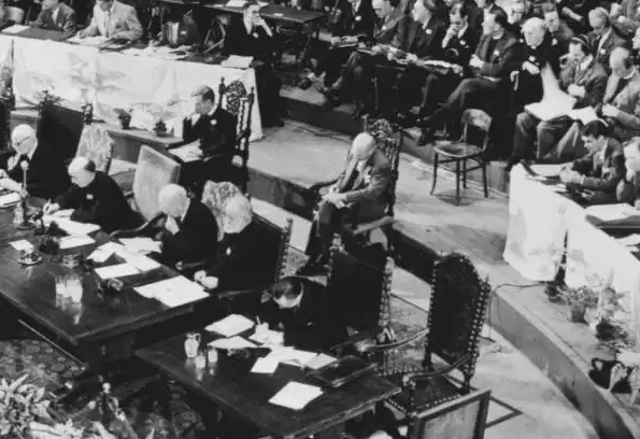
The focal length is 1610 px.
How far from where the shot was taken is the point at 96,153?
11177 mm

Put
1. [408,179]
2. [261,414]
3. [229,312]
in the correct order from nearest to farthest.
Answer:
[261,414] → [229,312] → [408,179]

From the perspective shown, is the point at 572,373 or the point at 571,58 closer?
the point at 572,373

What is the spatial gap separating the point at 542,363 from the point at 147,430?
2.65 metres

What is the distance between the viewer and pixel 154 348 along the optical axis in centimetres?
818

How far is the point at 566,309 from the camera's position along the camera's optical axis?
10.5 meters

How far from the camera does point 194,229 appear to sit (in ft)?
31.0

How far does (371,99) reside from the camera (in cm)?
1371

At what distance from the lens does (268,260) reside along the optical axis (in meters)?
9.20

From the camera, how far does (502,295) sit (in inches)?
422

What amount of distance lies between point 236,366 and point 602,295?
9.80 ft

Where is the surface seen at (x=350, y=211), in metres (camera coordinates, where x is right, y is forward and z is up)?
(0.19, 10.53, 0.05)

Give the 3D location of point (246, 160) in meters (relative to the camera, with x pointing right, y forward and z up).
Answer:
(-0.56, 12.33, 0.45)

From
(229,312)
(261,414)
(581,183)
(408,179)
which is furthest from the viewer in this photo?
(408,179)

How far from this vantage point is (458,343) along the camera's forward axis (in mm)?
8784

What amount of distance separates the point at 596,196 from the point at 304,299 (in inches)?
104

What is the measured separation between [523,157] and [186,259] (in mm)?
3658

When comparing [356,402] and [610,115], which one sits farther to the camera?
[610,115]

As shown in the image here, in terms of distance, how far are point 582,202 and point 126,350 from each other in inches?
133

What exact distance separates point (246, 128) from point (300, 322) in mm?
3931

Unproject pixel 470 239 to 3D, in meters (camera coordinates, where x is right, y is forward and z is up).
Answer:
(1.07, 11.74, -0.14)

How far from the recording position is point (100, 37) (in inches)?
548

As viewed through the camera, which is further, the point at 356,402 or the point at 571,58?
the point at 571,58
